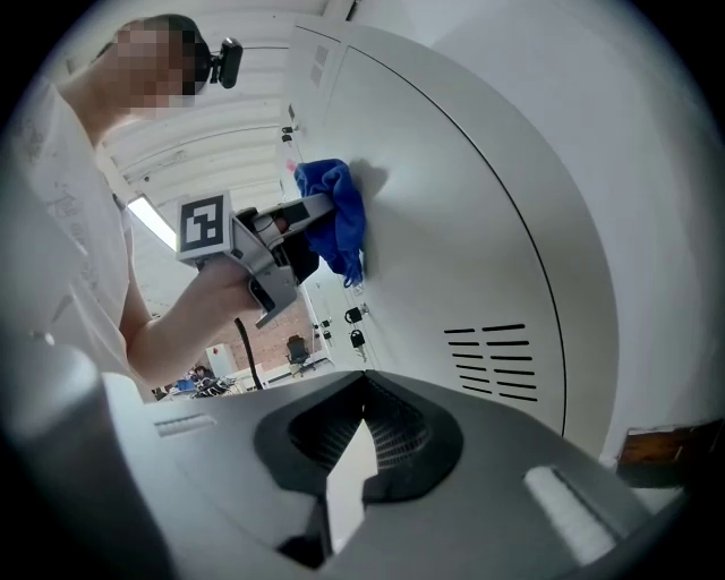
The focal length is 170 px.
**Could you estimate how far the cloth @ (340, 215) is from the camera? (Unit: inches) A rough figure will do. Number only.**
7

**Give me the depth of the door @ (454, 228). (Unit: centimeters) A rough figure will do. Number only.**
10

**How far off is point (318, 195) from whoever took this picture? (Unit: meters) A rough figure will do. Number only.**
0.18

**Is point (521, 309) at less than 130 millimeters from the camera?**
Yes

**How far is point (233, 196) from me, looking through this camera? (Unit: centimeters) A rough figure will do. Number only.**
157

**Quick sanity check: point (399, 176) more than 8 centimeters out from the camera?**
Yes

